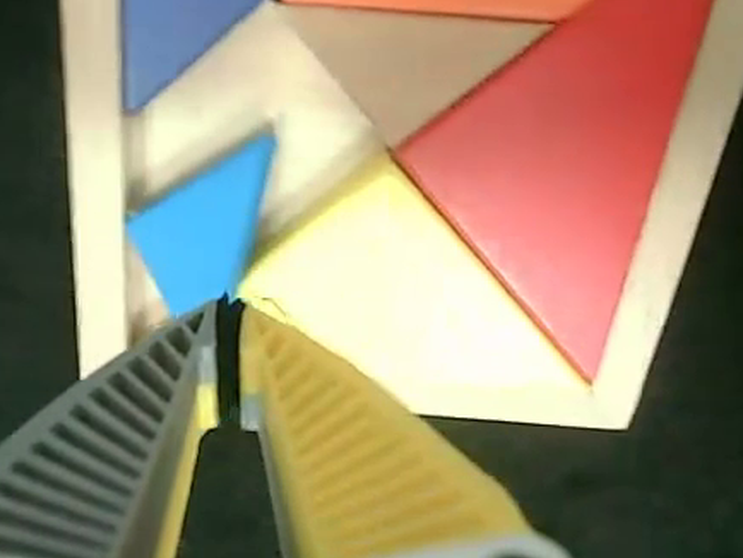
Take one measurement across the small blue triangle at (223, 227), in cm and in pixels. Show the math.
Real size ≈ 2.2 cm
Edge pixels: (192, 176), (247, 265)
Size in pixels = √((247 − 192)² + (265 − 176)²) = 105 px
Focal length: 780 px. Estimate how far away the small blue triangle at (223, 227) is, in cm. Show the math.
Distance from the camera = focal length × real size ÷ size in pixels = 780 × 2.2 ÷ 105 = 16.3 cm
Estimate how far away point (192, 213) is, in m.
0.154
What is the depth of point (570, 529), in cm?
19.1
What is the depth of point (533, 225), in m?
0.156
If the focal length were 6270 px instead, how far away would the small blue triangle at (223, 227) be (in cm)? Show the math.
Distance from the camera = focal length × real size ÷ size in pixels = 6270 × 2.2 ÷ 105 = 131.4 cm
